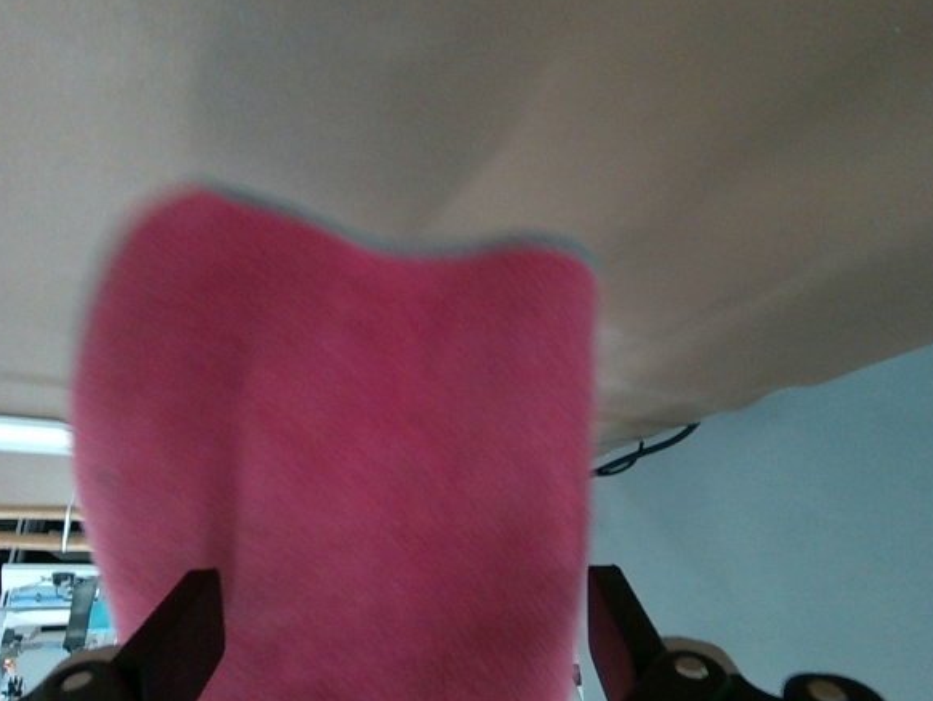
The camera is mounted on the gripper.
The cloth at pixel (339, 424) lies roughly 4 cm from the fingertips.
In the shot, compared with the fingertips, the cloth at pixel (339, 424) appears higher.
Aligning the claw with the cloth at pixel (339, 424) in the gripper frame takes 2 cm left and 4 cm up.
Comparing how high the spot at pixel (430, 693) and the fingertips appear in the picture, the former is lower.
